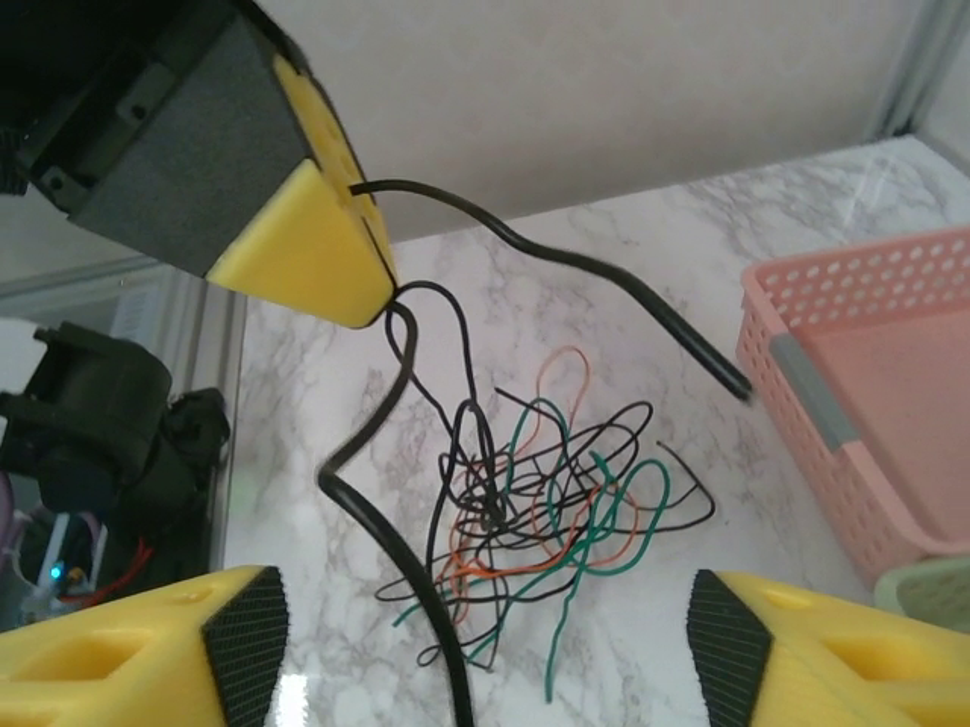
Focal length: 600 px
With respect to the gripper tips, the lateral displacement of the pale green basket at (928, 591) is 21 centimetres to the right.
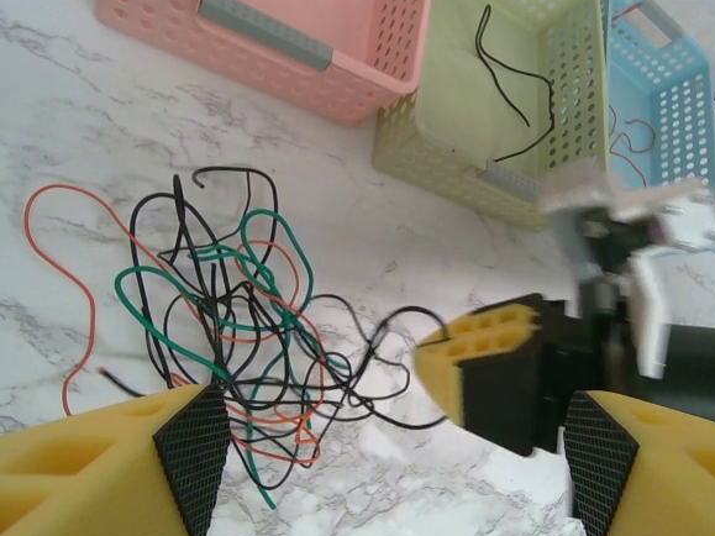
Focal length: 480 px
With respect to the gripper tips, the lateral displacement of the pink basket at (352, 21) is 4 centimetres to the left.
